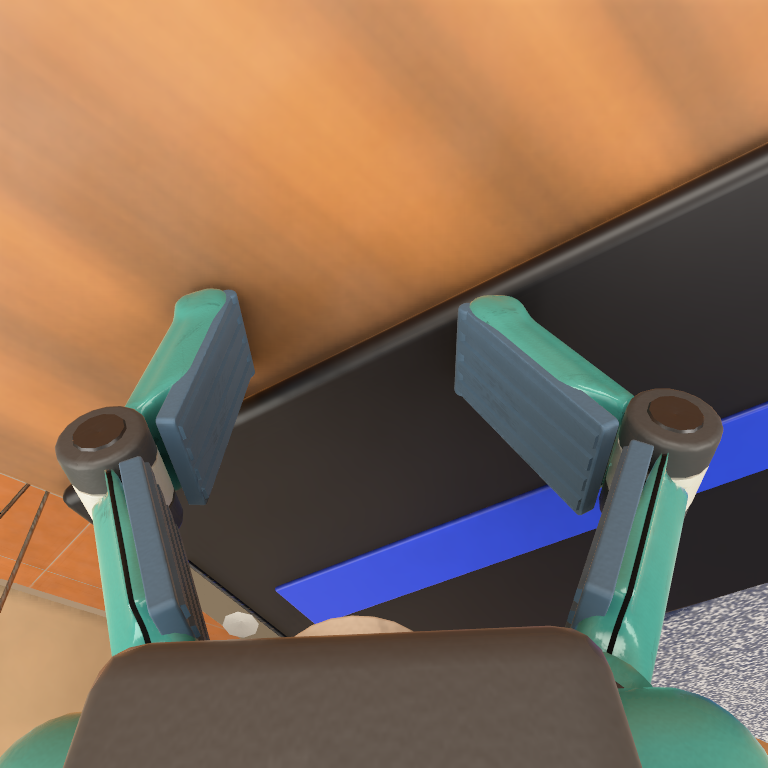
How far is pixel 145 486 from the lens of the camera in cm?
9.1

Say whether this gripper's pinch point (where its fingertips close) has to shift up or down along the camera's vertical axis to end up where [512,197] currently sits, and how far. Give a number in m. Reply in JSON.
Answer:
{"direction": "up", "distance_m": 0.032}

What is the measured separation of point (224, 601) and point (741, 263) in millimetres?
180

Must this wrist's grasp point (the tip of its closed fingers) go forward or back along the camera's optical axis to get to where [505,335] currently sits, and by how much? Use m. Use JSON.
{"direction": "back", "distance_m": 0.019}

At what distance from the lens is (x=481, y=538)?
7.22 inches

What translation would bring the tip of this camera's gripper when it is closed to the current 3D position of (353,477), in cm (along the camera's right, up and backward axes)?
(-0.6, -3.5, -3.1)

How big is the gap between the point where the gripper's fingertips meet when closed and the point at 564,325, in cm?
4.5

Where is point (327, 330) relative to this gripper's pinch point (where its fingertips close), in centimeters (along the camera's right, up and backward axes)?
(-1.2, 0.5, -1.0)

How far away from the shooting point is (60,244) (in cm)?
12.7

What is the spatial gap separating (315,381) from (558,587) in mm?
120

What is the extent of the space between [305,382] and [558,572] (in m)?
0.114

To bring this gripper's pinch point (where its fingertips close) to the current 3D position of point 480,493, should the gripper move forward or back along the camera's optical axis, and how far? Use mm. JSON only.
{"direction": "forward", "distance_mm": 38}

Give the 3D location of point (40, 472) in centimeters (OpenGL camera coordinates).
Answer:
(-10.0, -2.6, -17.2)

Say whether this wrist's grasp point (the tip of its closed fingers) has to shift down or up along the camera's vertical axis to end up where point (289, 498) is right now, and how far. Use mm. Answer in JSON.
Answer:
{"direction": "down", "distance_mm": 42}

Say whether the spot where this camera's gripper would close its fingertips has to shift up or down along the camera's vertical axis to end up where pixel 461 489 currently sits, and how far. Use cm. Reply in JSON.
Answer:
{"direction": "down", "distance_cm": 3.9}

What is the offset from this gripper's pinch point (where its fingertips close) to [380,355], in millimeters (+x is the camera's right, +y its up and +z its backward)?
(1, -1, -6)

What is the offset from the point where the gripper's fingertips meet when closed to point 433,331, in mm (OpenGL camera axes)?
(14, 4, -3)

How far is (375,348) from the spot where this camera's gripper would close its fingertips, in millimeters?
6

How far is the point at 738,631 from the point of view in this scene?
0.830ft

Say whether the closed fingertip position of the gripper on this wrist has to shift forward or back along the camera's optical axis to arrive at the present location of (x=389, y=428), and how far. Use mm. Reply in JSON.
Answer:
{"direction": "forward", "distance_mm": 21}
